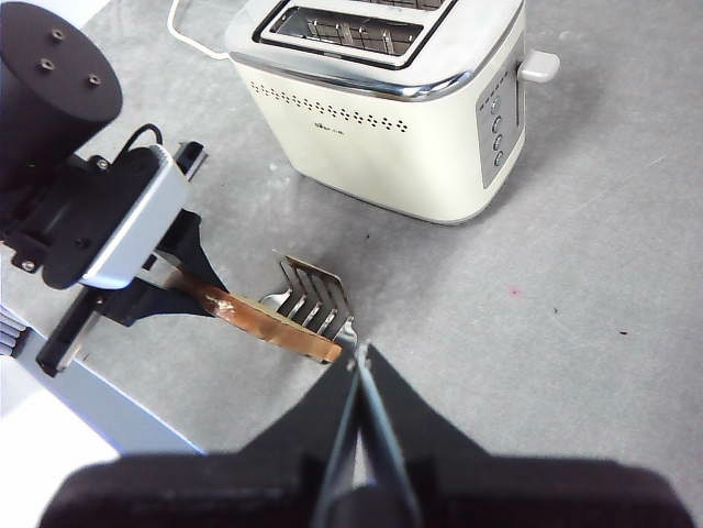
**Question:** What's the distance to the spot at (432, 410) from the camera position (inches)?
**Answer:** 3.7

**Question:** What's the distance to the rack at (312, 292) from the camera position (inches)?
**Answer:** 19.3

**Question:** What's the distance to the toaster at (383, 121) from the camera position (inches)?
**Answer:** 15.0

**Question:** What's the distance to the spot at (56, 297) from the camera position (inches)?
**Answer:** 22.9

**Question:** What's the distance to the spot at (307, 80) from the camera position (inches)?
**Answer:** 15.4

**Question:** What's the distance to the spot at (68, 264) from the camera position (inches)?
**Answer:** 9.2

